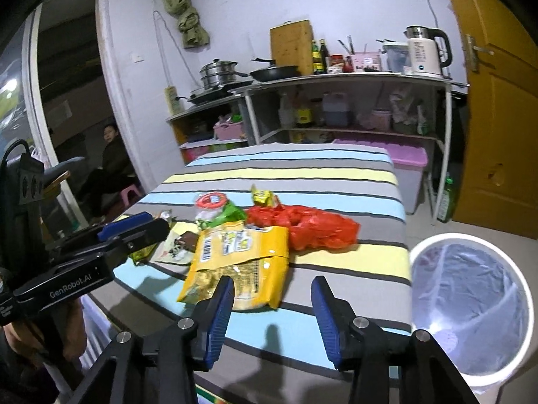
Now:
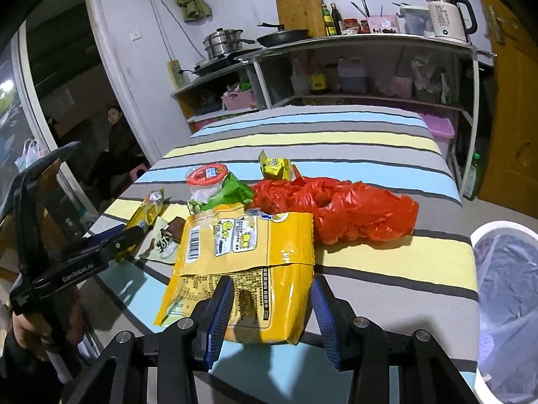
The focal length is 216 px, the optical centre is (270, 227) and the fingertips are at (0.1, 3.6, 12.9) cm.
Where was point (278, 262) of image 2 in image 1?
[265, 255]
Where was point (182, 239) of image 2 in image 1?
[197, 247]
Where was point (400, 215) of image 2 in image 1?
[345, 231]
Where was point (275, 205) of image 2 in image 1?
[263, 223]
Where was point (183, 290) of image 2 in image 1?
[198, 281]
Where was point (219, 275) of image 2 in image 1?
[225, 268]
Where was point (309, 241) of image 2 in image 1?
[285, 245]
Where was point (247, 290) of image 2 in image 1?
[244, 276]
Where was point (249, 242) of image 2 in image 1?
[246, 245]
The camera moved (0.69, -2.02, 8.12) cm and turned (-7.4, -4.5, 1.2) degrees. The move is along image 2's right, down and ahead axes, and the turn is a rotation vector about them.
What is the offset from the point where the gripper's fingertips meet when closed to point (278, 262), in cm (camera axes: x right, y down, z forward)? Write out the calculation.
Same point in image 1: (265, 255)
Lens distortion: small
Corrected for the turn = (265, 255) rotated by (7.4, 4.5, -1.2) degrees = (282, 227)
Parallax in y = 227 − 262 = -35 px
Pixels from centre = 227 − 227 = 0 px
Depth = (focal length × move down − pixels from centre × move ahead) ÷ parallax = (216 × (-2.02) − 0 × 8.12) ÷ (-35) = (-436.32 − 0) ÷ (-35) = -436.32 ÷ (-35) = 12.5 cm
Right of the camera = (x − centre x) × depth ÷ focal length = (278 − 270) × 12.5 ÷ 216 = 0.5 cm
Down from the camera = (y − centre y) × depth ÷ focal length = (262 − 227) × 12.5 ÷ 216 = 2.0 cm
Offset = (right, down, depth) − fingertips = (0.5, 2.0, 12.5) − (0.1, 3.6, 12.9) = (0.4, -1.6, -0.4) cm
Between the fingers? maybe
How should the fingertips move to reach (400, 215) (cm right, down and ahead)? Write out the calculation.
Same point in image 1: (345, 231)
Lens distortion: too large to triangulate
Depth ≈ 12.7 cm
Right of the camera ≈ 8.8 cm
Down from the camera ≈ -0.9 cm
Offset = (right, down, depth) − fingertips = (8.8, -0.9, 12.7) − (0.1, 3.6, 12.9) = (8.7, -4.5, -0.2) cm
Between the fingers? no
